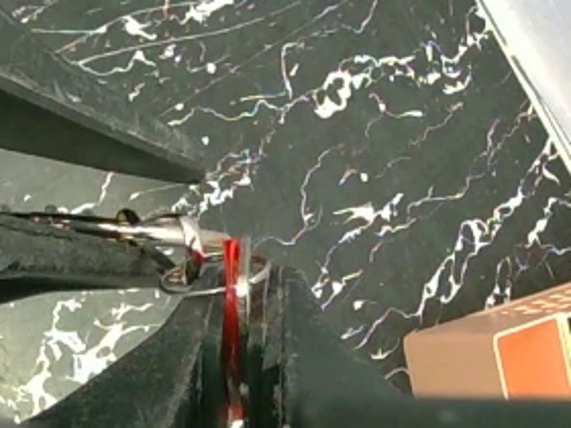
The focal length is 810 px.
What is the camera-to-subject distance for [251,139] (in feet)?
1.724

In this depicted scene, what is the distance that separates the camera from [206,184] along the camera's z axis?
0.504m

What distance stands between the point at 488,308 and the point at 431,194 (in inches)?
3.95

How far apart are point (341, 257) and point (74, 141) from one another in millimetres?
407

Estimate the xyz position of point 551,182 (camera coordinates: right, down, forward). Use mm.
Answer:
(226, -27, 677)

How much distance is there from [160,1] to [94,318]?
201 mm

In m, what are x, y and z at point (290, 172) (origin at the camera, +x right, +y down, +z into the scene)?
(0.003, -0.028, 0.538)

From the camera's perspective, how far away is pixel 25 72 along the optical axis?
0.135m

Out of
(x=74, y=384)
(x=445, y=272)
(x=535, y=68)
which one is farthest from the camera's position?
(x=535, y=68)

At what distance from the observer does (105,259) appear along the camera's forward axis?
0.488ft

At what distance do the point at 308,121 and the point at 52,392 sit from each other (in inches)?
9.57

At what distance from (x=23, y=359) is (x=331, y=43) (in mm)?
299

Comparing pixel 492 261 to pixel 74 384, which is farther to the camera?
pixel 492 261

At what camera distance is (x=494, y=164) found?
0.644m

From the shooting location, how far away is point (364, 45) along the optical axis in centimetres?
58.7

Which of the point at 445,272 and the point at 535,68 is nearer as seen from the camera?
the point at 445,272

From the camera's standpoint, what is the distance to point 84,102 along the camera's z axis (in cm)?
14.5

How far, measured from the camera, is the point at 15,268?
0.434 ft

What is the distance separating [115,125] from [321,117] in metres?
0.414

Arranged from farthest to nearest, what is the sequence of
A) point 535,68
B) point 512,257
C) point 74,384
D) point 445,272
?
point 535,68, point 512,257, point 445,272, point 74,384

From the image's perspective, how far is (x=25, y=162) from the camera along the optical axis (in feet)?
1.462

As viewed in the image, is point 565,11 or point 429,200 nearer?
point 429,200

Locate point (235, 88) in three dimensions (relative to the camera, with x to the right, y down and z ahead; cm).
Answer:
(-3.3, -8.2, 52.4)
